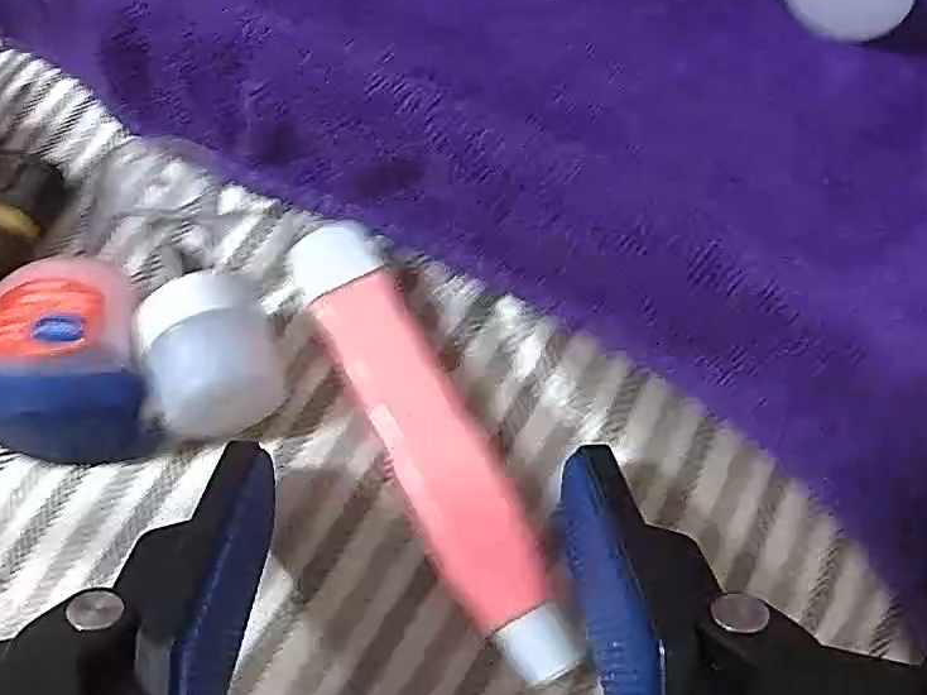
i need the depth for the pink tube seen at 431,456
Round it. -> 5 inches
